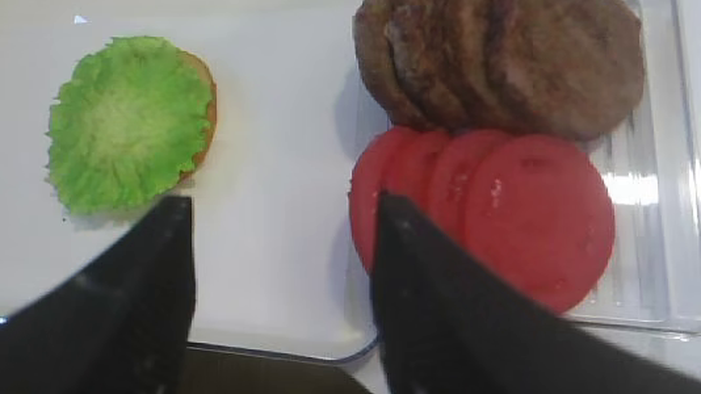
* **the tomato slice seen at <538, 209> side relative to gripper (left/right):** right
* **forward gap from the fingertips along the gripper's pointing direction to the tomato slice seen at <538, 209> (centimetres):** 16
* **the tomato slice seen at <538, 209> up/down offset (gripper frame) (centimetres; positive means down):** 9
